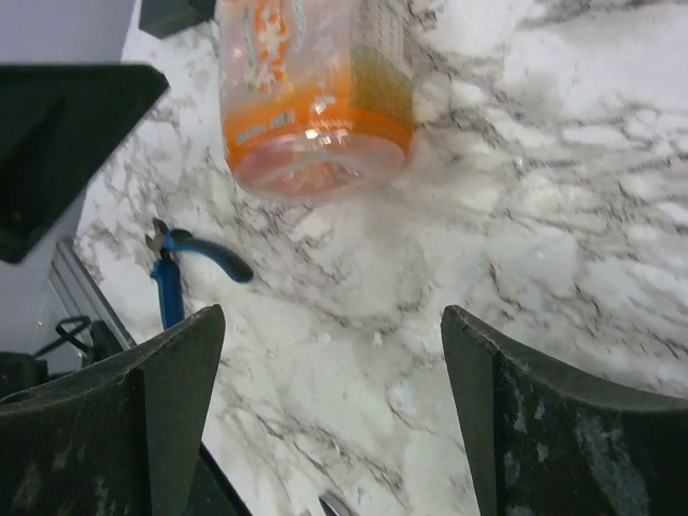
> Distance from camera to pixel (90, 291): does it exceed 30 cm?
Yes
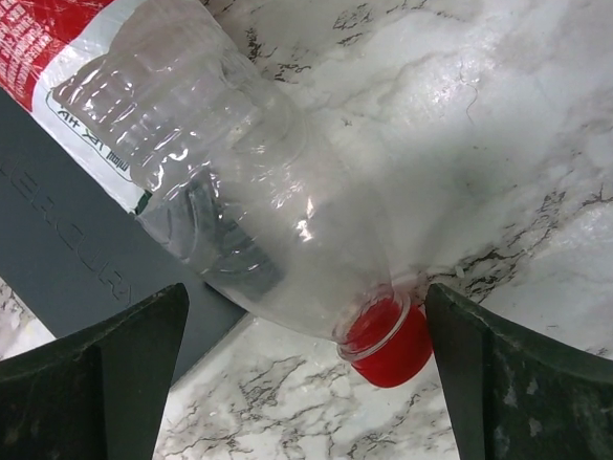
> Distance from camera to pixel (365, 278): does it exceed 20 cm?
No
